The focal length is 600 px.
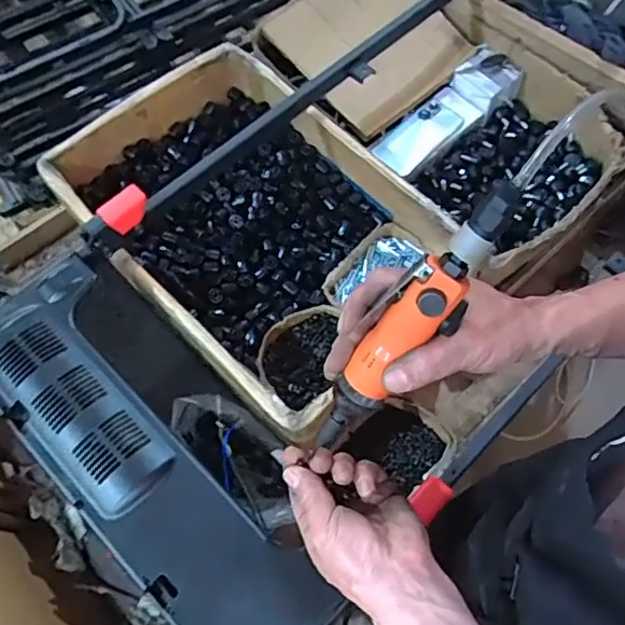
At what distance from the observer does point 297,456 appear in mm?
519

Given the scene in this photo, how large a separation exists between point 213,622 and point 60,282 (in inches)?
15.77

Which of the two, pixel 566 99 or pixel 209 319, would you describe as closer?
pixel 209 319

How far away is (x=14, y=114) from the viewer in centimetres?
156.3

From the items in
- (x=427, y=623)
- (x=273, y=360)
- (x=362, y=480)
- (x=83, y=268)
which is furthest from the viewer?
(x=273, y=360)

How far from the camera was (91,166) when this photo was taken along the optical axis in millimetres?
936

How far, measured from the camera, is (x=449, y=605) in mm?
438

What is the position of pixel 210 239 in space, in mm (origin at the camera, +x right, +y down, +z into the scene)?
(-148, -107, 905)

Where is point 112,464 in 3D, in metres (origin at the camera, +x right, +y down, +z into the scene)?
(-0.194, 0.150, 0.601)

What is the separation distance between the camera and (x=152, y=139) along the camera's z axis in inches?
37.43

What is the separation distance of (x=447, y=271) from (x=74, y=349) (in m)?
0.430

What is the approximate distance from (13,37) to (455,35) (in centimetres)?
152.0

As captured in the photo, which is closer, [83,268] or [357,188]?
[83,268]

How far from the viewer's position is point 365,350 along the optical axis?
0.441 m

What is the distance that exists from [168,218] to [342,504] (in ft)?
1.842

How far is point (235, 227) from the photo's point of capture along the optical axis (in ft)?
2.960

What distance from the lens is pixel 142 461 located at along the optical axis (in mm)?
612

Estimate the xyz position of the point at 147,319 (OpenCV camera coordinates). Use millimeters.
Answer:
(-255, 12, 955)

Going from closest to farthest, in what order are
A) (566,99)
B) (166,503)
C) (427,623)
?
(427,623) → (166,503) → (566,99)

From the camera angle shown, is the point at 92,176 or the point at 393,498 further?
the point at 92,176

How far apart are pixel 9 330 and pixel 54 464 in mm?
161

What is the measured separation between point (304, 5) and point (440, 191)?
38.3 cm

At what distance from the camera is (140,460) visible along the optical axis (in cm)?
61.2
